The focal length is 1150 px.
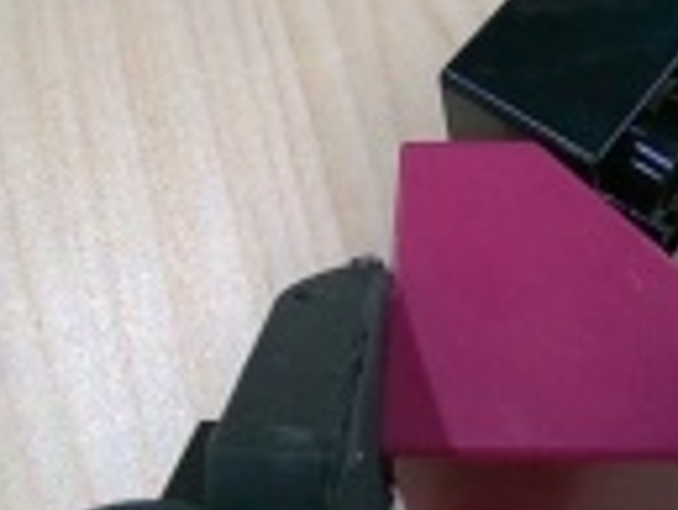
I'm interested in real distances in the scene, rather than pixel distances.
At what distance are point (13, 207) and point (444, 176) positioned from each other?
76mm

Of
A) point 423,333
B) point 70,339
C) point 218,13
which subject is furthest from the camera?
point 218,13

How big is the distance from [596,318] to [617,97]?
0.03m

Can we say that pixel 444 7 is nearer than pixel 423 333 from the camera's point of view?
No

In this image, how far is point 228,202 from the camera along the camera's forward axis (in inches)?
5.85

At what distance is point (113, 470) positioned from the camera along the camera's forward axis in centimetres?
13.4

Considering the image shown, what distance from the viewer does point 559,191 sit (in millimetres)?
98

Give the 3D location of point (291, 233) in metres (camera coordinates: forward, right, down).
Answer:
(0.145, -0.005, -0.003)

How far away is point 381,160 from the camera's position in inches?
5.82

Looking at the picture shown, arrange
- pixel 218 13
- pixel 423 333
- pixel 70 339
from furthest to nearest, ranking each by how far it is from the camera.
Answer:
1. pixel 218 13
2. pixel 70 339
3. pixel 423 333

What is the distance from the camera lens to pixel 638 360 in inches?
3.36

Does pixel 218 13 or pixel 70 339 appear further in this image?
pixel 218 13

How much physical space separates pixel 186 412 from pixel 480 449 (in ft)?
0.20

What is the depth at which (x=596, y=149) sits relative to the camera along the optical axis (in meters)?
0.10

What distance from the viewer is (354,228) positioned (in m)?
0.14

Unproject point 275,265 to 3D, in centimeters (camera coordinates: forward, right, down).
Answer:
(14.3, -0.7, 0.1)

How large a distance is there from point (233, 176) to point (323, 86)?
0.057 feet

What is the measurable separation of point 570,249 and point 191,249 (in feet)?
0.22

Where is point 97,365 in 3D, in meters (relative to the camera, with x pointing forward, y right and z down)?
(0.141, -0.028, 0.013)

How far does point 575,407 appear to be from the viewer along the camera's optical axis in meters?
0.08

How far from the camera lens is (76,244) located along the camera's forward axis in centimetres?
15.0
